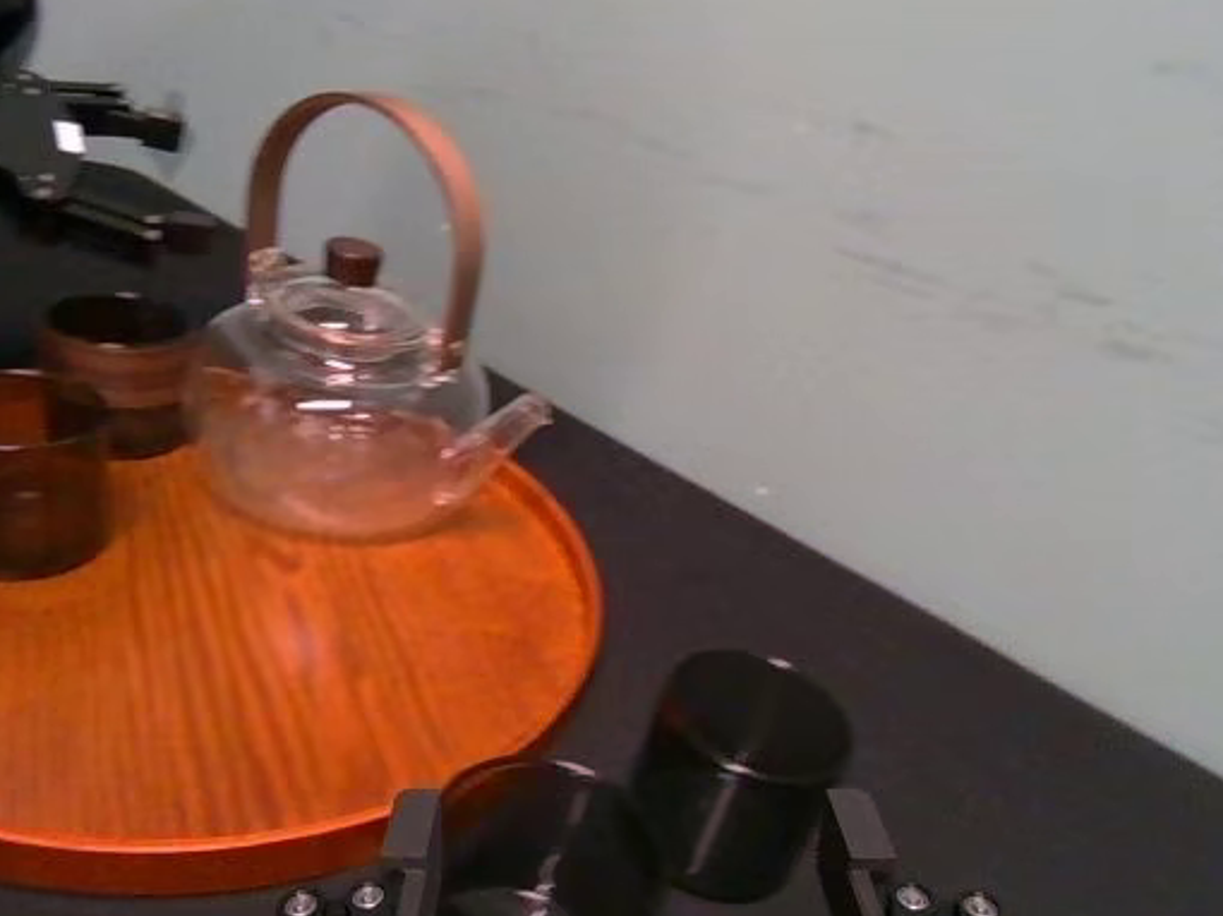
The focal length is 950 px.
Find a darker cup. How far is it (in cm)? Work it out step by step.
Location: (746, 746)
Edge pixels: (677, 886), (786, 661)
Apparent span = √((786 − 677)² + (886 − 661)²) = 250 px
True span ≈ 8.7 cm
Depth = focal length × true span ÷ apparent span = 950 × 8.7 ÷ 250 = 33.1 cm
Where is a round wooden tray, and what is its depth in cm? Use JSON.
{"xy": [202, 710], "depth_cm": 32.8}
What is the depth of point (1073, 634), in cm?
48.6
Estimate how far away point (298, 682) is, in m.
0.351
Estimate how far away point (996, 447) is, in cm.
48.4
